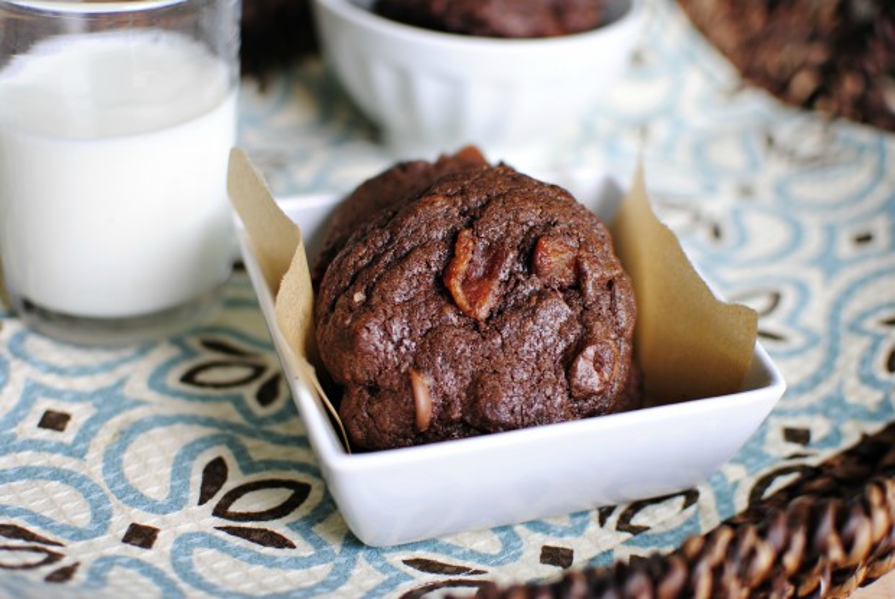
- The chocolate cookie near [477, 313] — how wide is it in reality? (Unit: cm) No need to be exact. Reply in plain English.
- 7 centimetres, roughly.
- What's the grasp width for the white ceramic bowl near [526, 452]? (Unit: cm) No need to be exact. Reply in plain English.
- Looks like 10 centimetres.
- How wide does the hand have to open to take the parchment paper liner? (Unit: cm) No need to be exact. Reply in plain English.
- About 12 centimetres, judging by the image.
